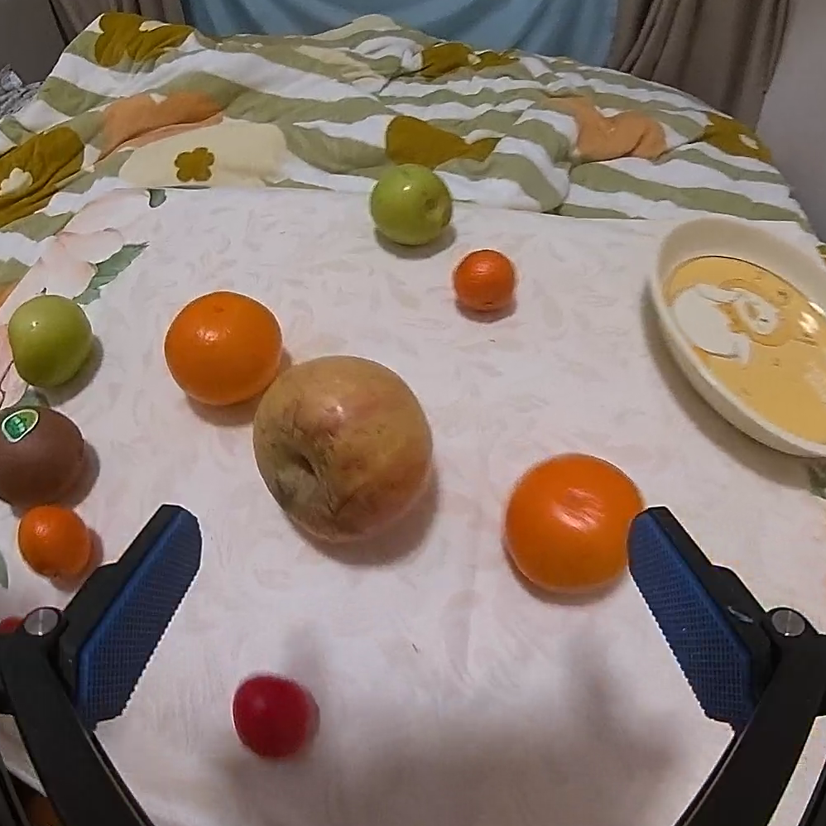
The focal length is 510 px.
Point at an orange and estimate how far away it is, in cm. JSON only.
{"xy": [223, 343], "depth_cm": 22.4}
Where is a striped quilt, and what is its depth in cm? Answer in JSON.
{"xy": [145, 104], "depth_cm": 75.3}
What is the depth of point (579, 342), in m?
0.281
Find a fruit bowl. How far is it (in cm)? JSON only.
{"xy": [710, 235], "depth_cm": 31.4}
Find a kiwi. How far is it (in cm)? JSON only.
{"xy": [35, 455], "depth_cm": 19.2}
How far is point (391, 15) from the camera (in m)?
1.244
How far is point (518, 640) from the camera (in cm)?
18.5
